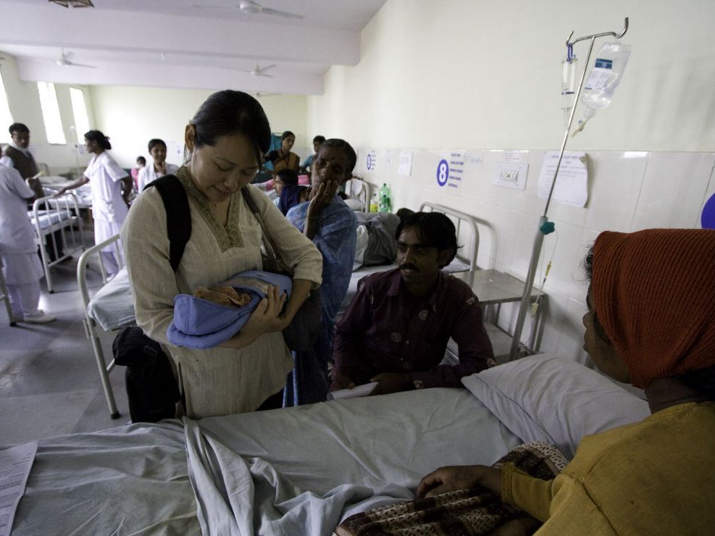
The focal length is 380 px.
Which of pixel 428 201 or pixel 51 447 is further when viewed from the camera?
pixel 428 201

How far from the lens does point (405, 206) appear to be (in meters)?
4.25

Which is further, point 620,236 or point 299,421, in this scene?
point 299,421

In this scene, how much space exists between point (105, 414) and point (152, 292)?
6.42 ft

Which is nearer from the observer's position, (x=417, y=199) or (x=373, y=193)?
(x=417, y=199)

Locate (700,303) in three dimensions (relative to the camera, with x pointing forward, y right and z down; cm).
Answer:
(67, 59, 6)

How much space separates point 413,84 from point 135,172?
8.23m

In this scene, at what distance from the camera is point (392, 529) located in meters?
0.88

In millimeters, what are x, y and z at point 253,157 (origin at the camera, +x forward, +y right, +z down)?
(1082, -296, -315)

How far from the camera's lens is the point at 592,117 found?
6.30ft

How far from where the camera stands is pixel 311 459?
1.22 meters

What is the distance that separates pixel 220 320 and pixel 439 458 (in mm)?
853

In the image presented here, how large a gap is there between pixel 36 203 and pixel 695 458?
5.44m

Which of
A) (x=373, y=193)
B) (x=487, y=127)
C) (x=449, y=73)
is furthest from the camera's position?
(x=373, y=193)

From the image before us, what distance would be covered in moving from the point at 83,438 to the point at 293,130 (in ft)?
36.8

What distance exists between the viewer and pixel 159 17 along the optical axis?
4903mm

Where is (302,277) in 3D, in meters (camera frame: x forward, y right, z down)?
(1.33, -0.19, 0.03)

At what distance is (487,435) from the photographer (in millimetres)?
1392

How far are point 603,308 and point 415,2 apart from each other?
4.11 meters

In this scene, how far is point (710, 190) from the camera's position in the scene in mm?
1447

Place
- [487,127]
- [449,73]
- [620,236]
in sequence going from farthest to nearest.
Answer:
[449,73]
[487,127]
[620,236]

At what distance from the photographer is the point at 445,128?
11.0 feet

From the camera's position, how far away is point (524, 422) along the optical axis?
1390 millimetres
